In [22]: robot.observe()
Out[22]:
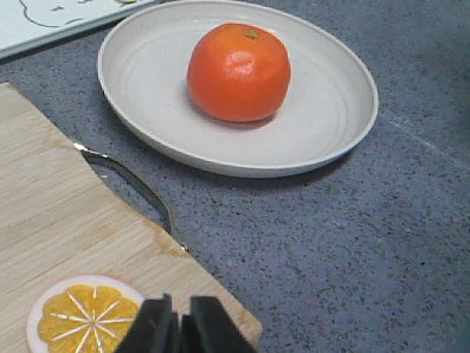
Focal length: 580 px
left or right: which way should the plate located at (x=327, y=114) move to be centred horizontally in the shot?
left

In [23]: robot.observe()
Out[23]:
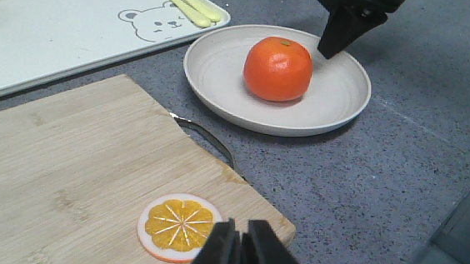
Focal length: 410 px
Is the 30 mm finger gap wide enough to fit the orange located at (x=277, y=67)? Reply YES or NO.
NO

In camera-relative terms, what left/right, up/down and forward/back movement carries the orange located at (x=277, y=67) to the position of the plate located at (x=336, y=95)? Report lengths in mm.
right by 72, then down by 20, then forward by 59

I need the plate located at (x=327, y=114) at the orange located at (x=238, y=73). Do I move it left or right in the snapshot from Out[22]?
left

